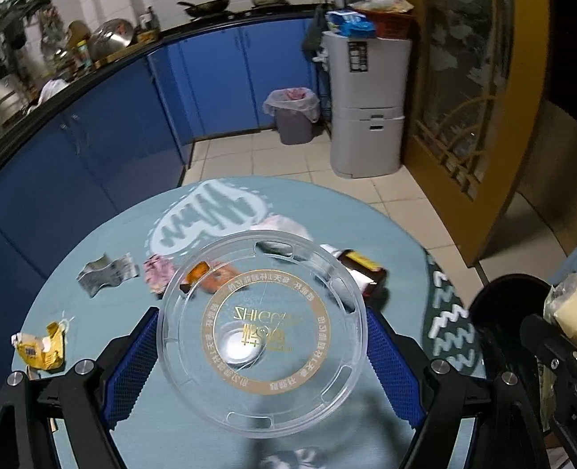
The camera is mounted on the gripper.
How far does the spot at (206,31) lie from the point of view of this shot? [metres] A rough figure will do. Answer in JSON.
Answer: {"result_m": 1.20}
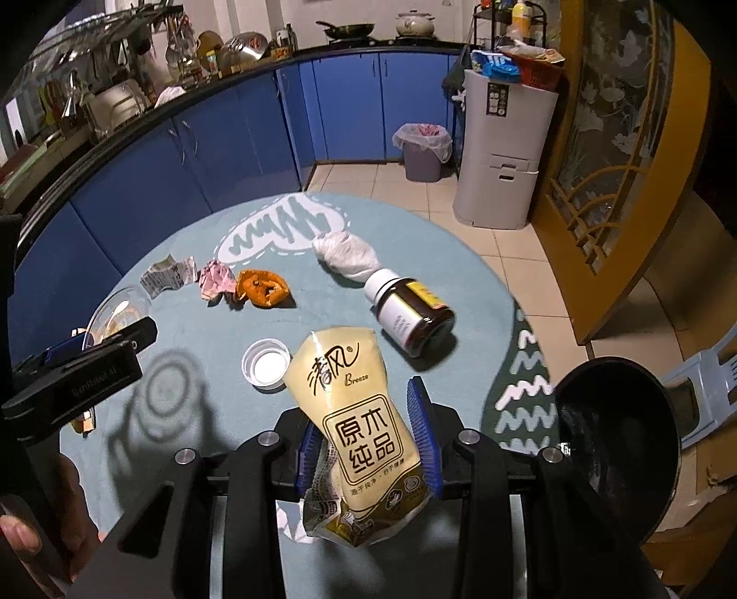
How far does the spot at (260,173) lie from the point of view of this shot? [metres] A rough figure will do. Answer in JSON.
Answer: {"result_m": 1.00}
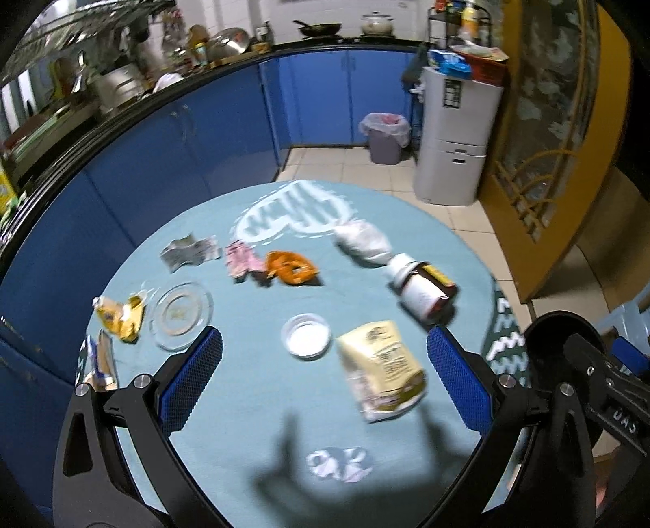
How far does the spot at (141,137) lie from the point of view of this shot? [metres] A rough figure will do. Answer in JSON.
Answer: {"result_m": 0.45}
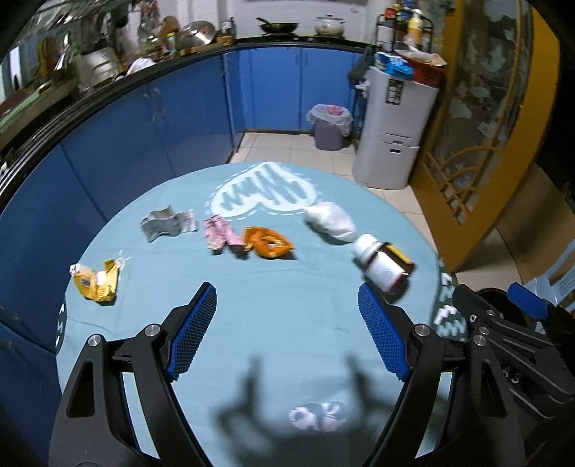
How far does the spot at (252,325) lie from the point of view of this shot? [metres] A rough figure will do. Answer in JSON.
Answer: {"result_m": 0.20}
